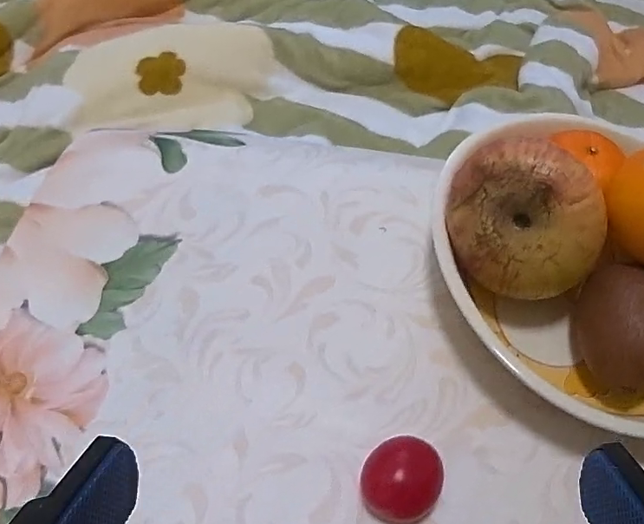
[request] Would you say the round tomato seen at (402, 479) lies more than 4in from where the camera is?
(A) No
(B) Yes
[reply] (B)
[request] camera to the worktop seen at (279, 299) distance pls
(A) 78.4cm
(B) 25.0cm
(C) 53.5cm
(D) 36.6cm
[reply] (B)
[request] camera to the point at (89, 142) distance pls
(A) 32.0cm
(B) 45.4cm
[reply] (A)
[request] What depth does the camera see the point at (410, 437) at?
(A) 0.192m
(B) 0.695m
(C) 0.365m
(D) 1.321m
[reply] (A)
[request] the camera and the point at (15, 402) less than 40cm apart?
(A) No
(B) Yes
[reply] (B)
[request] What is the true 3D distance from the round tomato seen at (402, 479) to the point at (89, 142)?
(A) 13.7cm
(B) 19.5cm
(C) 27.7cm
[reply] (C)
